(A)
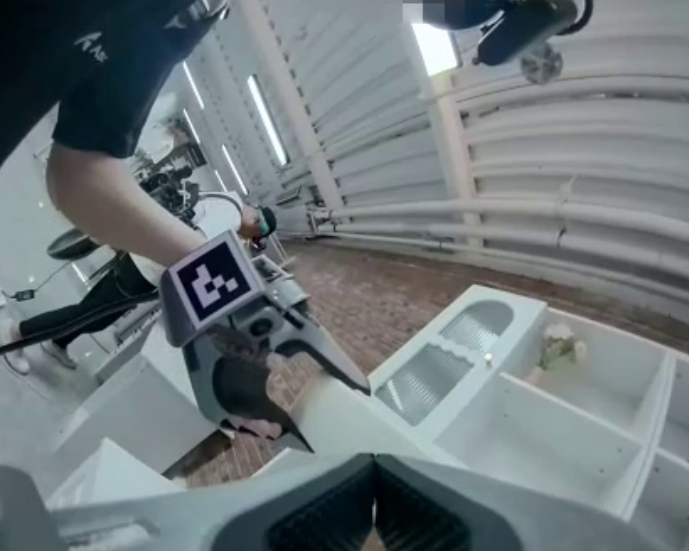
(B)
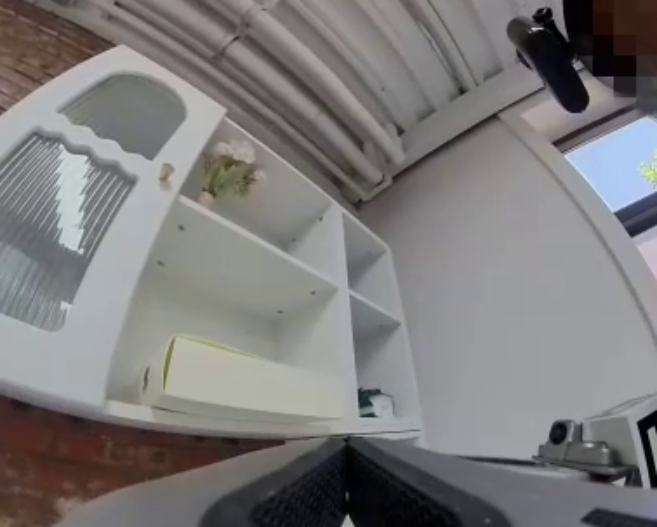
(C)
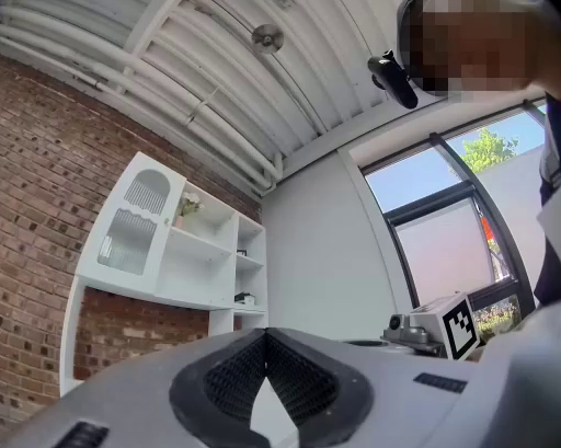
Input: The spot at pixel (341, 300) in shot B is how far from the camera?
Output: 0.62 m
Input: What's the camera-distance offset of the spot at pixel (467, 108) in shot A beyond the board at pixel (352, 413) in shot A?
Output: 1.36 m
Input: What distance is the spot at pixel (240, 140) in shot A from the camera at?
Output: 5.52 m
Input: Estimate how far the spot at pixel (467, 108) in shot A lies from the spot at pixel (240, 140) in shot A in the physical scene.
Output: 5.42 m
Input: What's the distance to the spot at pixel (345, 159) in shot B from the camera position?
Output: 1.42 m
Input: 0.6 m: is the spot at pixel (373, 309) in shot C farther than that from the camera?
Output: Yes
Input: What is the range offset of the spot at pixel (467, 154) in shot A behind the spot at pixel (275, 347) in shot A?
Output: 1.49 m
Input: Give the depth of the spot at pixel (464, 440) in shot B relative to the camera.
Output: 0.73 m
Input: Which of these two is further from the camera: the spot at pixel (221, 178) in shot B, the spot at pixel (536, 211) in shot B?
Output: The spot at pixel (536, 211) in shot B
